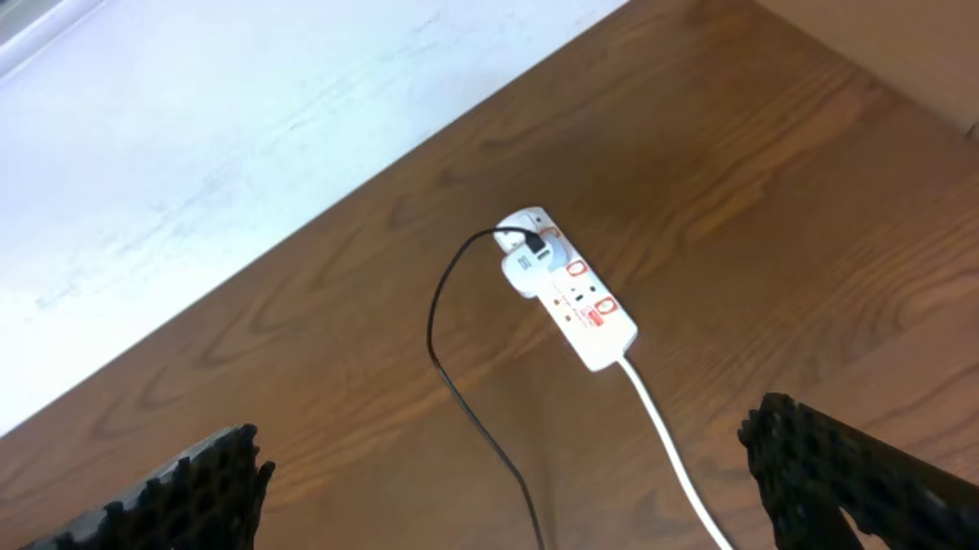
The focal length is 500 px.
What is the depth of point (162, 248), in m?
0.658
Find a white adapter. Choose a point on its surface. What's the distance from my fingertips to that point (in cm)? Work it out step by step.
Where the fingertips would meet: pixel (483, 454), depth ≈ 9.5 cm
White adapter: pixel (548, 274), depth ≈ 52.4 cm
Forward = object depth − fingertip depth = 52.4 − 9.5 = 42.9 cm
Right of the fingertips ≈ 6.7 cm
Down from the fingertips ≈ -3.3 cm
Total distance = √(forward² + right² + down²) = √(42.9² + 6.7² + (-3.3)²) = 43.5 cm
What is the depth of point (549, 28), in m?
0.677
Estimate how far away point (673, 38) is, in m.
0.655
